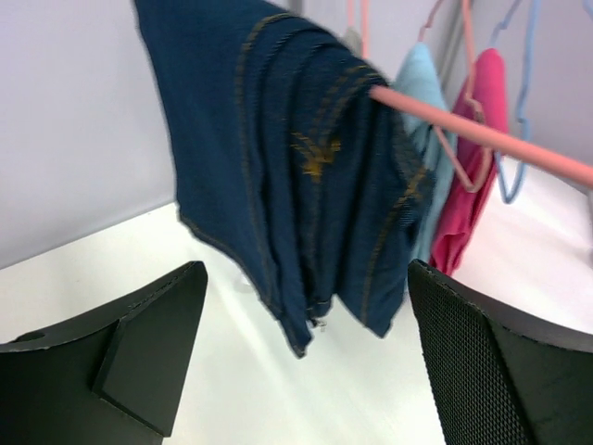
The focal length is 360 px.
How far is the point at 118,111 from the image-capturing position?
20.30 inches

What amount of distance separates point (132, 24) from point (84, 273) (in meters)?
0.359

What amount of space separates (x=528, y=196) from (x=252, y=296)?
53.2cm

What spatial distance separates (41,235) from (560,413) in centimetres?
68.0

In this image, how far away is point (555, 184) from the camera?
26.92 inches

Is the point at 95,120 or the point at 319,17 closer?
the point at 95,120

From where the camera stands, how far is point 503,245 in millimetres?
585

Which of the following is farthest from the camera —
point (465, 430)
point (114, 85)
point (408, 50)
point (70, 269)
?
point (408, 50)

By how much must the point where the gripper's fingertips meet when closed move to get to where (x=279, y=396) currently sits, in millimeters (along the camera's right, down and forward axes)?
(-27, 188, 281)

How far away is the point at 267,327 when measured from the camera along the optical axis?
19.21 inches

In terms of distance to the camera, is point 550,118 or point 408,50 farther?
point 408,50

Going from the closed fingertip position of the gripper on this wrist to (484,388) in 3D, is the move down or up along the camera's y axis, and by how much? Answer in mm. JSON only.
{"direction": "down", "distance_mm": 20}

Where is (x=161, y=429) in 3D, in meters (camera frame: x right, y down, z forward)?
(-0.041, 0.061, 0.106)

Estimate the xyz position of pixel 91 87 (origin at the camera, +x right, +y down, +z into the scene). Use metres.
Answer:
(-0.280, -0.180, 0.477)

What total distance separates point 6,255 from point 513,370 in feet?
2.285

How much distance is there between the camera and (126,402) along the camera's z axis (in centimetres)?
8.6

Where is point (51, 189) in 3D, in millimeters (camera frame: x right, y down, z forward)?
(-370, -49, 530)

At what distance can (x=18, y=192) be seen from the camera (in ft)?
1.668

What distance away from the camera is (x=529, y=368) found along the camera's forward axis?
67mm

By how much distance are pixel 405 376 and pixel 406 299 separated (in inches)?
4.31

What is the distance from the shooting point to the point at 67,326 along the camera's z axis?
0.082 m

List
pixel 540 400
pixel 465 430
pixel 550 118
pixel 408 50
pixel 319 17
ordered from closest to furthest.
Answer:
pixel 540 400 < pixel 465 430 < pixel 319 17 < pixel 550 118 < pixel 408 50

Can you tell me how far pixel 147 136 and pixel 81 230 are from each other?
0.196 metres

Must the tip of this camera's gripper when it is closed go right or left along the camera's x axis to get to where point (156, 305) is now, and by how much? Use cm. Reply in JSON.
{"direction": "left", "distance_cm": 4.2}

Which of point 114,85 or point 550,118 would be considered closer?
point 114,85

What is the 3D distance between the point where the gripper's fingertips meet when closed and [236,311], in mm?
381

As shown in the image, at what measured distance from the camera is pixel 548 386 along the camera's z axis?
0.202ft
